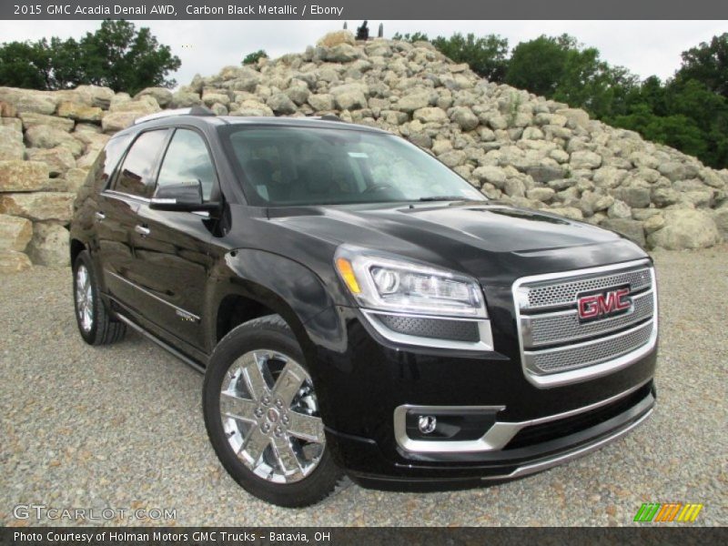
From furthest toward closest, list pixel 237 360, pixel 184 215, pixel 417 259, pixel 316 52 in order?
pixel 316 52 > pixel 184 215 > pixel 237 360 > pixel 417 259

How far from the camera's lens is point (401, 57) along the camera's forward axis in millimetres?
20969

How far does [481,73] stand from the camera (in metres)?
64.8

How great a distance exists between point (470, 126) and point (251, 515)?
14363mm

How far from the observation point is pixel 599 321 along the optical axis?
93.1 inches

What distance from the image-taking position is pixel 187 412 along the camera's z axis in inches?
142

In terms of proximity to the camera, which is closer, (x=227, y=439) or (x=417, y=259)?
(x=417, y=259)

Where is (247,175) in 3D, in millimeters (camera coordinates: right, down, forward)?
(-605, -510, 3057)

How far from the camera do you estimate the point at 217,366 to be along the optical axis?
2684mm

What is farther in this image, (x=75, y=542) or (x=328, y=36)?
(x=328, y=36)

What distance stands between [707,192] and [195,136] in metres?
13.9

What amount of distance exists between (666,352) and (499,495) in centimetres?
286

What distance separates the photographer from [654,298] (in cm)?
276

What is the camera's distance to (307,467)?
8.07 ft

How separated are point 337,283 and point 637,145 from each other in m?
17.4

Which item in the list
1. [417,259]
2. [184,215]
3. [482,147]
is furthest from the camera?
[482,147]

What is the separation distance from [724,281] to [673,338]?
3.41 meters

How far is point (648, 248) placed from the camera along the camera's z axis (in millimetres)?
11258

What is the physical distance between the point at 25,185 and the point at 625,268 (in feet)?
31.1

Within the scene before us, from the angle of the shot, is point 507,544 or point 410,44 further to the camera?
point 410,44

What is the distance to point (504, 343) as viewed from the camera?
214 cm

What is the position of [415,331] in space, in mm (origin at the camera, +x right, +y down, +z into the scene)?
(185, 211, 2107)

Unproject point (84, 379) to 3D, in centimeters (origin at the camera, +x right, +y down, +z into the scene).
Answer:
(-200, 76, 418)
